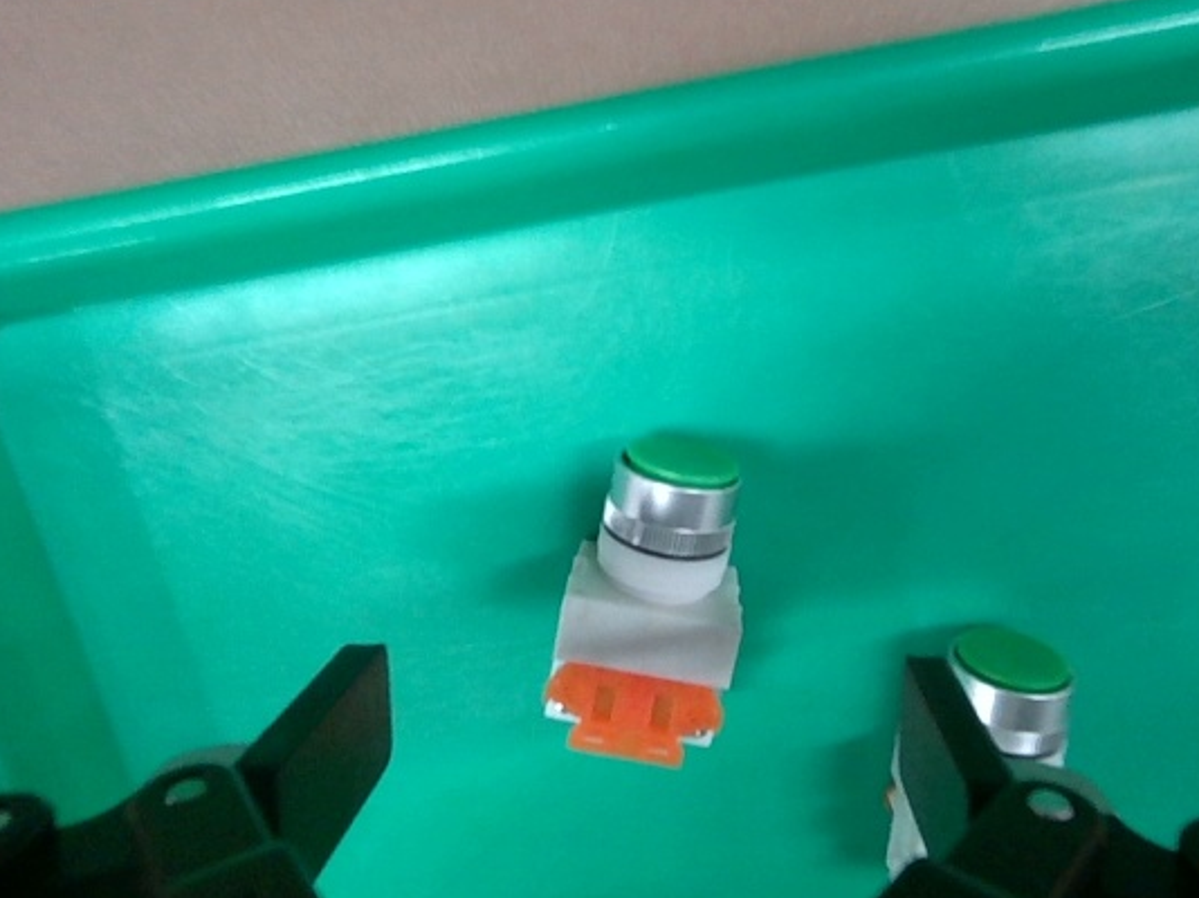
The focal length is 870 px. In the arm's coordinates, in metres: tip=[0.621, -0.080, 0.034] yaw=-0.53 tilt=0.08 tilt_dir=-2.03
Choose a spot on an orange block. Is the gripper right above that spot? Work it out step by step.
Orange block: at (636, 710)
Spot straight below the gripper: (649, 676)
Offset right in the picture ≈ -0.003 m
Offset up in the picture ≈ -0.006 m
Picture right, in the arm's axes = (cos(yaw), sin(yaw)) = (cos(-0.53), sin(-0.53)) = (0.863, -0.506)
Picture up, in the arm's axes = (-sin(yaw), cos(yaw)) = (0.506, 0.863)
Move = offset right × picture right + offset up × picture up = -0.003 × (0.863, -0.506) + (-0.006) × (0.506, 0.863) = (-0.006, -0.004) m
New position = tip + move = (0.621, -0.080) + (-0.006, -0.004) = (0.615, -0.084) m
Length of the move = √((-0.006)² + (-0.004)²) = 0.007 m
Lined up (within 0.02 m)? 0.007 < 0.02, so yes
